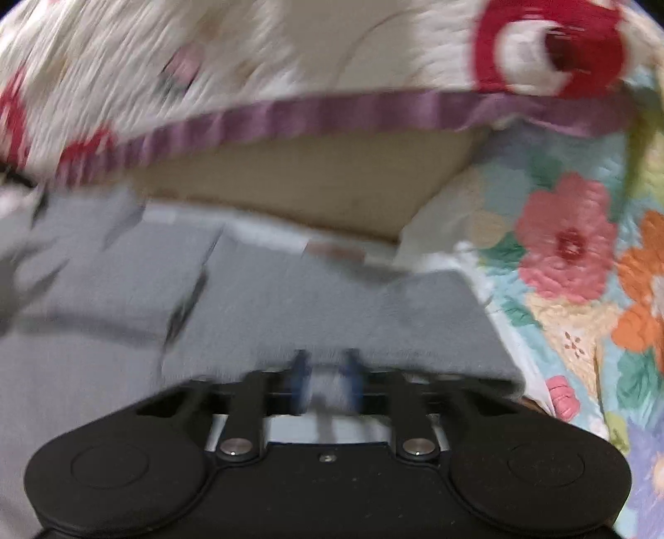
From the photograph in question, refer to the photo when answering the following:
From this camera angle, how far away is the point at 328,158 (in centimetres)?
33.2

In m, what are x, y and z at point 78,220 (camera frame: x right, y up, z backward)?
(-0.313, 0.087, -0.289)

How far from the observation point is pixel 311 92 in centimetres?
27.6

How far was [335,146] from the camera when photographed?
322mm

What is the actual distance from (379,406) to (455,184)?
0.316 m

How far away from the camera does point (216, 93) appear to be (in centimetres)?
29.1

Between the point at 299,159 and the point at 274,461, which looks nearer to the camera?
the point at 274,461

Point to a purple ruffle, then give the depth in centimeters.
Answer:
(332, 112), 28.3 centimeters

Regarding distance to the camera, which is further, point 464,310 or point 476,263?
point 476,263

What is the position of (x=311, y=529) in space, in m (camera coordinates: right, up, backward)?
(-0.003, -0.037, -0.038)

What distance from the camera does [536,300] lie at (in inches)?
12.02

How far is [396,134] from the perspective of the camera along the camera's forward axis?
0.302 meters

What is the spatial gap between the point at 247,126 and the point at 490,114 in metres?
0.259

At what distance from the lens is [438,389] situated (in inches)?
3.34

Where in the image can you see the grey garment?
(311, 298)

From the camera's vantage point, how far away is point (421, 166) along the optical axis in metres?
0.326

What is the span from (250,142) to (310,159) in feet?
0.241

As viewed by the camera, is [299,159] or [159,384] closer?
[159,384]

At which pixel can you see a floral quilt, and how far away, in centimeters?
[569, 248], 28.7 centimeters

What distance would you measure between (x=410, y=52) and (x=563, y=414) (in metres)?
0.364
